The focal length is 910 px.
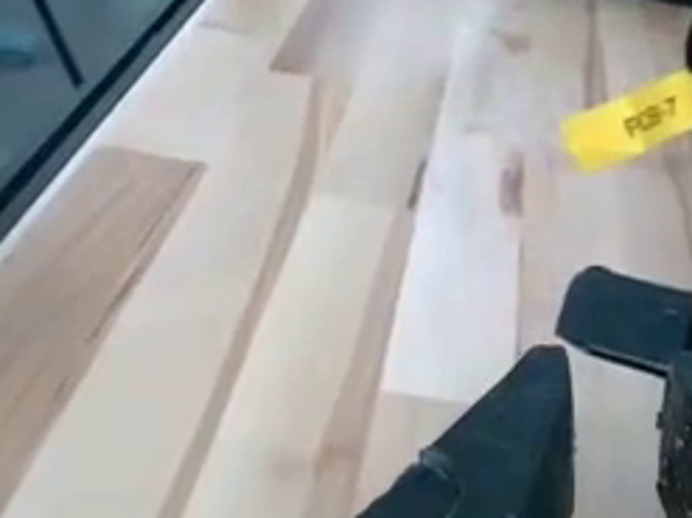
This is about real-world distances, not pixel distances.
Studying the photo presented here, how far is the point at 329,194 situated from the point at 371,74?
0.371ft

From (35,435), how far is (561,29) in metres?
0.393

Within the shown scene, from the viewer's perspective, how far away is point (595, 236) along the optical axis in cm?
37.5

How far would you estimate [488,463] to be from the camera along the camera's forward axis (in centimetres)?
7.4

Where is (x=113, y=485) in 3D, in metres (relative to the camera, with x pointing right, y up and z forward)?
(-0.061, -0.061, 0.265)

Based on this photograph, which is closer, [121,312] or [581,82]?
[121,312]

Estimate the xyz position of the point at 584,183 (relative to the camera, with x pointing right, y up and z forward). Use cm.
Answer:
(11.0, 3.5, 40.7)

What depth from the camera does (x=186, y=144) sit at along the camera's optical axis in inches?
15.90

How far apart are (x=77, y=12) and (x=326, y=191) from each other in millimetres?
1991

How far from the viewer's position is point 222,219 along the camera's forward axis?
1.197 feet

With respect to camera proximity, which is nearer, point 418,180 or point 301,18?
point 418,180

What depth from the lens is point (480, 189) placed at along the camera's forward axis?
15.59 inches

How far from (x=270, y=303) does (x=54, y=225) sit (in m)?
0.086

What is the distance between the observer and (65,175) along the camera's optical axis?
1.246ft

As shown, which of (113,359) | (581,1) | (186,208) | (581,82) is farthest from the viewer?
(581,1)

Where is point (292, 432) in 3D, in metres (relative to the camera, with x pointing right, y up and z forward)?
(-0.014, -0.052, 0.283)

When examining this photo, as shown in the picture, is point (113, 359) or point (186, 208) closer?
point (113, 359)

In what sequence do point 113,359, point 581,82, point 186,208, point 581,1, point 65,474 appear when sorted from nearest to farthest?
point 65,474 < point 113,359 < point 186,208 < point 581,82 < point 581,1

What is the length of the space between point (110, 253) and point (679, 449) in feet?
0.921

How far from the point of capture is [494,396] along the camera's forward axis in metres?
0.089

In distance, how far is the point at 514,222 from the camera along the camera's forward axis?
0.378m

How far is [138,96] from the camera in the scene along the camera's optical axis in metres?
0.431

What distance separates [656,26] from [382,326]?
1.159 feet
